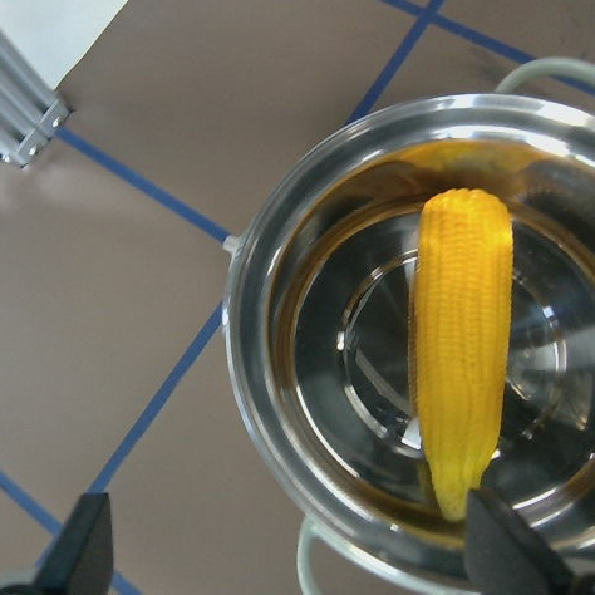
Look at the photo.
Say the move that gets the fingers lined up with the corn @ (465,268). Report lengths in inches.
right by 4.3 inches, up by 2.2 inches
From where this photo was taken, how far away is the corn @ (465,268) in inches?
12.3 inches
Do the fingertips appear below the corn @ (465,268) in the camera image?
yes
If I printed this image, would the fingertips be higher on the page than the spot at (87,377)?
no
